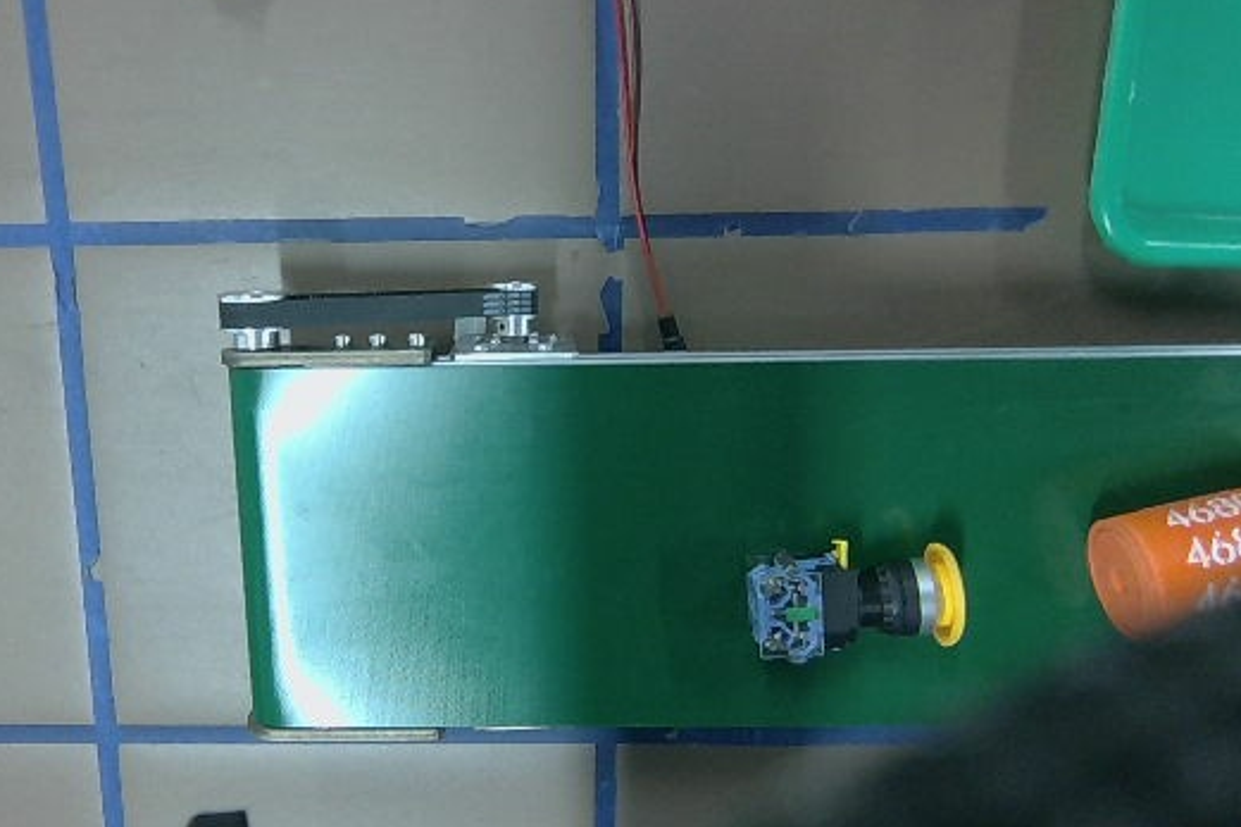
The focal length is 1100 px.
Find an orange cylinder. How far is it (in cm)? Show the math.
Pixel: (1168, 561)
Opposite edges: (1161, 507), (1187, 616)
Size in the image = √((1187 − 1161)² + (616 − 507)²) = 112 px
Actual size ≈ 4.0 cm
Distance from the camera = focal length × actual size ÷ size in the image = 1100 × 4.0 ÷ 112 = 39.3 cm
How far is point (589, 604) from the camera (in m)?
0.437
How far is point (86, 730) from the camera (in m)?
0.536
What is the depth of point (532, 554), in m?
0.433
